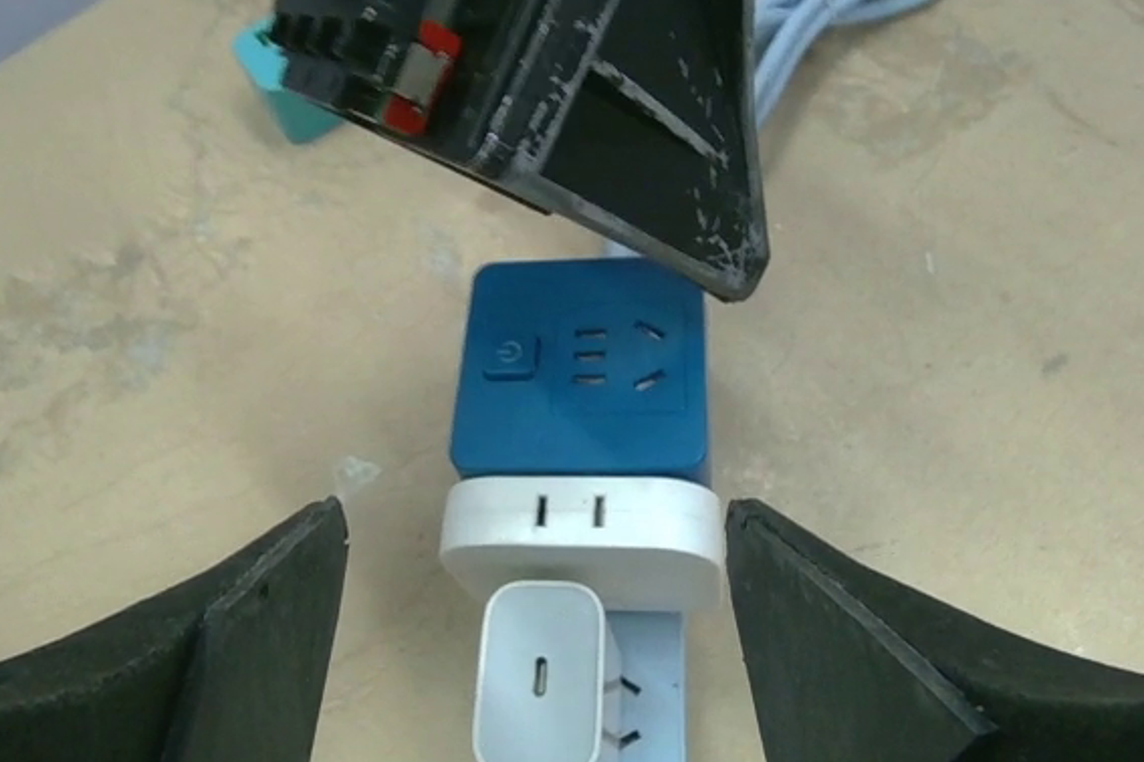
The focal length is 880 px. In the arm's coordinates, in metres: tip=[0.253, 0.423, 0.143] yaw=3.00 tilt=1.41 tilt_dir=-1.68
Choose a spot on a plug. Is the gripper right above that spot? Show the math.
Plug: pixel (545, 722)
Where the gripper would land: (578, 624)
Error right in the picture ≈ -0.007 m
Error up in the picture ≈ -0.020 m
Picture right, in the arm's axes = (cos(yaw), sin(yaw)) = (cos(3.00), sin(3.00)) = (-0.990, 0.141)
Picture up, in the arm's axes = (-sin(yaw), cos(yaw)) = (-0.141, -0.990)
Move = error right × picture right + error up × picture up = -0.007 × (-0.990, 0.141) + (-0.020) × (-0.141, -0.990) = (0.010, 0.019) m
New position = tip + move = (0.253, 0.423) + (0.010, 0.019) = (0.263, 0.442) m
Length of the move = √(0.010² + 0.019²) = 0.021 m
Lined up (within 0.02 m)? 0.021 ≥ 0.02, so no
